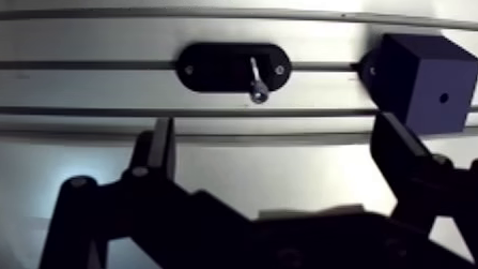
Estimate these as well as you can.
Is the width of the black oval holder @ (211, 66) under 6 centimetres?
=> yes
Horizontal position check: is the black oval holder @ (211, 66) right or left of the dark blue cube @ (431, 83) in the image?
=> left
Moving the dark blue cube @ (431, 83) horizontally to reach the small silver bolt: right or left?
=> left
